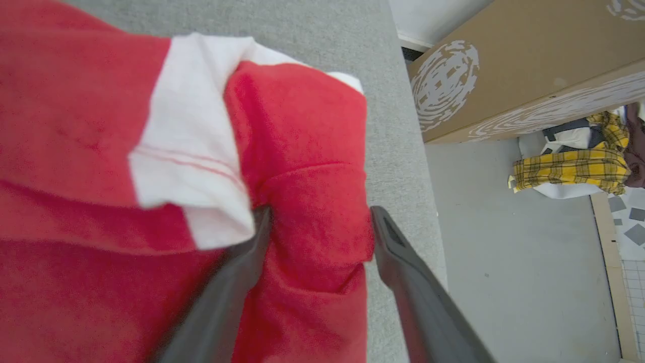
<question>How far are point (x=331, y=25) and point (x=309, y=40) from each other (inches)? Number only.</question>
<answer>0.9</answer>
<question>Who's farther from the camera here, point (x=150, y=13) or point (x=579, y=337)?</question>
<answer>point (x=579, y=337)</answer>
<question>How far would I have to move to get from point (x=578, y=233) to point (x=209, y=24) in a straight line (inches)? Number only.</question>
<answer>55.7</answer>
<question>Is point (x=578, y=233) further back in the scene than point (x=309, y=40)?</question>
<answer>Yes</answer>
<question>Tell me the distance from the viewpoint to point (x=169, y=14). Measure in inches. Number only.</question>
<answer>4.6</answer>
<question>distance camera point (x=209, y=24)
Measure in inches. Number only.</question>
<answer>4.9</answer>
